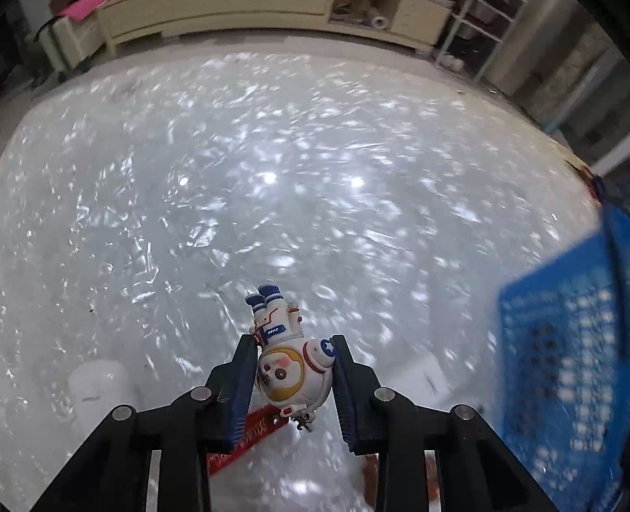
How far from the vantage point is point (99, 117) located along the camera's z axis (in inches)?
8.10

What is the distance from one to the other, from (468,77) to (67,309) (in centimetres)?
192.2

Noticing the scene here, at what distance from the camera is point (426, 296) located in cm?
19.3

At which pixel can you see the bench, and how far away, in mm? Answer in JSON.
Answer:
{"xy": [214, 180], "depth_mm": 197}

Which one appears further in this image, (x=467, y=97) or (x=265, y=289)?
(x=467, y=97)

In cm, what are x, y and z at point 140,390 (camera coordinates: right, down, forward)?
(-11.7, 8.9, 13.8)

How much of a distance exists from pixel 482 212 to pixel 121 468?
30.6 centimetres

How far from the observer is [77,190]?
0.575 feet

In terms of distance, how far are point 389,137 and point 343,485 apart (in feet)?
0.976

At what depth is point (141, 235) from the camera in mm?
173

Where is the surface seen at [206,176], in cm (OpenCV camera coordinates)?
(-8.4, -6.4, 19.7)

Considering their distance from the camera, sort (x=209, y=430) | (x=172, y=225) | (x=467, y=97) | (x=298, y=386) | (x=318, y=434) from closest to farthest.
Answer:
(x=209, y=430) < (x=298, y=386) < (x=318, y=434) < (x=172, y=225) < (x=467, y=97)

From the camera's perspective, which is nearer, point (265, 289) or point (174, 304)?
point (265, 289)

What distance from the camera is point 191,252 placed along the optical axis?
6.92 inches

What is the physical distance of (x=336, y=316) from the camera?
0.177 meters

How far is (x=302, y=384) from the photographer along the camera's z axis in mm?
95

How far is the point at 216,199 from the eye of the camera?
0.629ft

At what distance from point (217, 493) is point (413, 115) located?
391mm
